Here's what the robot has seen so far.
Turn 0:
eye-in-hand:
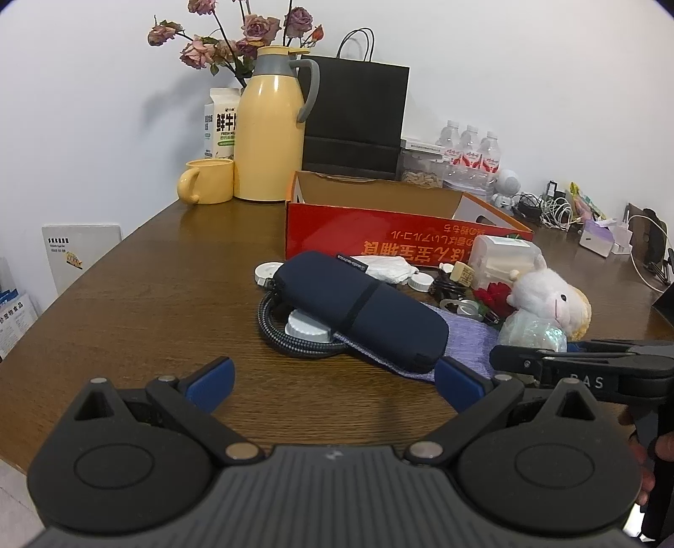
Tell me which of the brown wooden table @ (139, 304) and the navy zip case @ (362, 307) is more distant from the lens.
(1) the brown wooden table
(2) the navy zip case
1
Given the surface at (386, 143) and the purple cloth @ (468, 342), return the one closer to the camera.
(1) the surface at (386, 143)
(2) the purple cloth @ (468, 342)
2
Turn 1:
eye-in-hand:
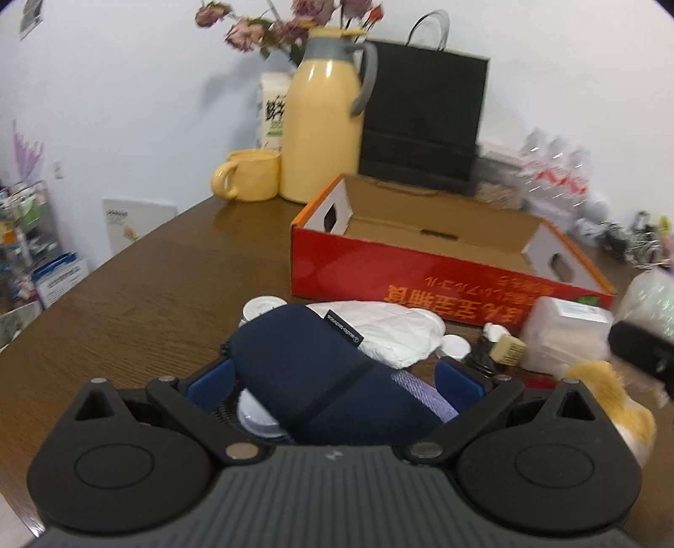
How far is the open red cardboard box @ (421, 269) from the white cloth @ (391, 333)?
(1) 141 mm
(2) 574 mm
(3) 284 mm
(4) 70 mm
4
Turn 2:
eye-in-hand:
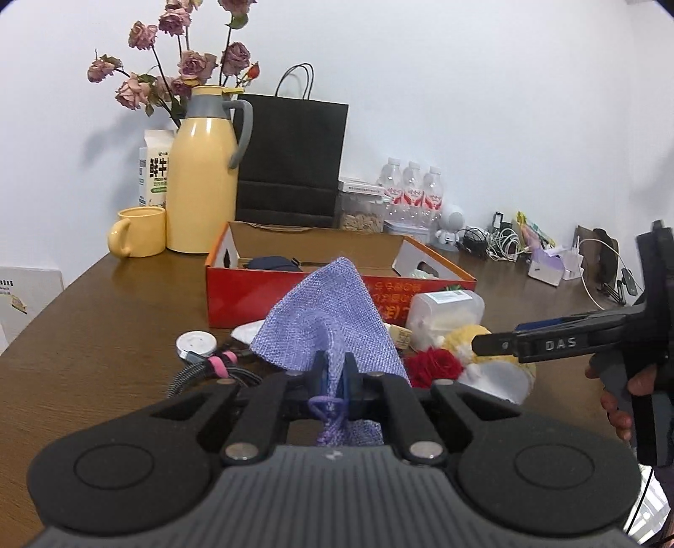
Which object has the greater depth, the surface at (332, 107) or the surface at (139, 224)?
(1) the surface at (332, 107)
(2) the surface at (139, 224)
1
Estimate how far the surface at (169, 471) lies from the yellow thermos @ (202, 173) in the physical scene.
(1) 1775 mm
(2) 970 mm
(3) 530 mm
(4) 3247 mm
3
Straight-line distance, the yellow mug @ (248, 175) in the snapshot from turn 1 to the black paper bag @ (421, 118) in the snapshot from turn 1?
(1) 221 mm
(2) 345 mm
2
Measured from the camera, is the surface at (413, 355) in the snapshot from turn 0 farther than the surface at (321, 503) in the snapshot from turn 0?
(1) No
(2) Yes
2
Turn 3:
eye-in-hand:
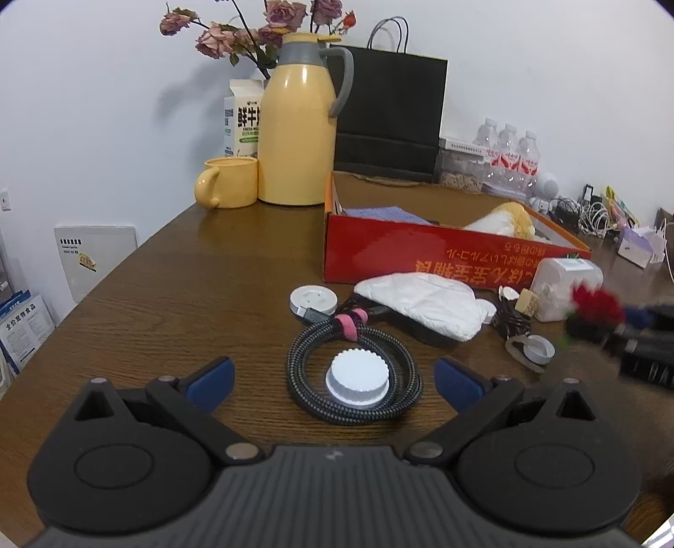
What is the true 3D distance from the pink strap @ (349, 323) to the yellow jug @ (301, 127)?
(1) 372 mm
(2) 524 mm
1
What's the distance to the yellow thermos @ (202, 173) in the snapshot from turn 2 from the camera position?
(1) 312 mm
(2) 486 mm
2
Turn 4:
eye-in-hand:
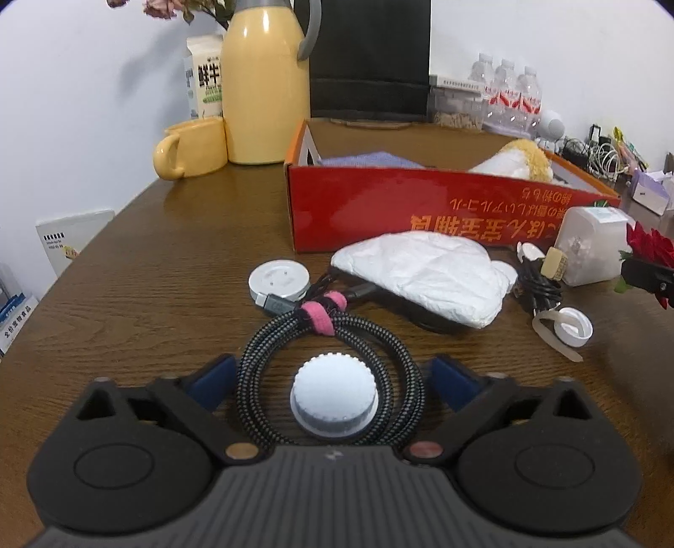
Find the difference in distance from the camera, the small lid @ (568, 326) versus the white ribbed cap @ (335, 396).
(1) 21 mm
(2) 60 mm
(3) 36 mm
3
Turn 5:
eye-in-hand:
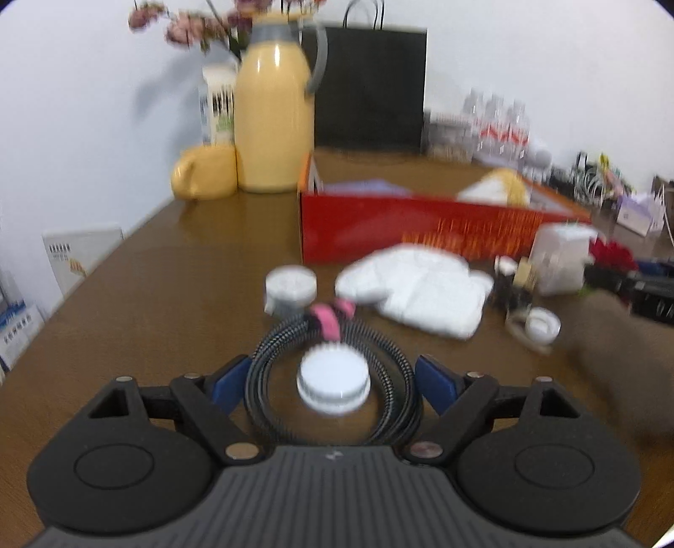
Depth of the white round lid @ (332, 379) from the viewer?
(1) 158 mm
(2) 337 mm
1
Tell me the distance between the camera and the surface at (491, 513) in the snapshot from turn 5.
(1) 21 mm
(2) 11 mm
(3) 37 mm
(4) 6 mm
3
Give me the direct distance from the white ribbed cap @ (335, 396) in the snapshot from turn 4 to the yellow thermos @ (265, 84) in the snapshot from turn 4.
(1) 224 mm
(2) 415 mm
2
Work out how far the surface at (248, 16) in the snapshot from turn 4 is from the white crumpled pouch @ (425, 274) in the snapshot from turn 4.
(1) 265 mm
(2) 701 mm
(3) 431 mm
3
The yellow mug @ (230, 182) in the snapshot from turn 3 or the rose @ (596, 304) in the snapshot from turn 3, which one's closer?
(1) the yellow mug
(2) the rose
2
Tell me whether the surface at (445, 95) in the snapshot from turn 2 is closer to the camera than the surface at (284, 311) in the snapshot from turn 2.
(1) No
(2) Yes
1
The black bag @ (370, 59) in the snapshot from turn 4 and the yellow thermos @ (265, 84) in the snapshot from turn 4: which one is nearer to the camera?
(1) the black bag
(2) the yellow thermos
2
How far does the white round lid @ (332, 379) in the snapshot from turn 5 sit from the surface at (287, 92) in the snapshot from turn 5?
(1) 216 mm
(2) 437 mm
2
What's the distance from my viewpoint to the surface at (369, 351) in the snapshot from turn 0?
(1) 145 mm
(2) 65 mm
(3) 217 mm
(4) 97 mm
3
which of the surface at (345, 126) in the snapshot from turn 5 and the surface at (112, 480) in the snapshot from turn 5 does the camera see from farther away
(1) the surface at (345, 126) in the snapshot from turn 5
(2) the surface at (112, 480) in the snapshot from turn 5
1
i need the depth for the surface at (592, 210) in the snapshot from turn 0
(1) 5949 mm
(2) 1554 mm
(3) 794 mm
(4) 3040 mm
3
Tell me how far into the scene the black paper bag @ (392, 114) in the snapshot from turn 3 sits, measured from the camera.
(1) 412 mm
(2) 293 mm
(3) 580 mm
3
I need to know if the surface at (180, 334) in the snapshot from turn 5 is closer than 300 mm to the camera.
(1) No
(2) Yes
2
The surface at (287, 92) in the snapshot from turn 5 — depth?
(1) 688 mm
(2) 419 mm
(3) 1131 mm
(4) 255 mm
2
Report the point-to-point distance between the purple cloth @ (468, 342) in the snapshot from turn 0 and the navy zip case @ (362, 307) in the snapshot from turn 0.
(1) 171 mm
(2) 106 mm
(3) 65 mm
2
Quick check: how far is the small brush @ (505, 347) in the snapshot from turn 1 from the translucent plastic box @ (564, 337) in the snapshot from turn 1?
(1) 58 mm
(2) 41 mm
1
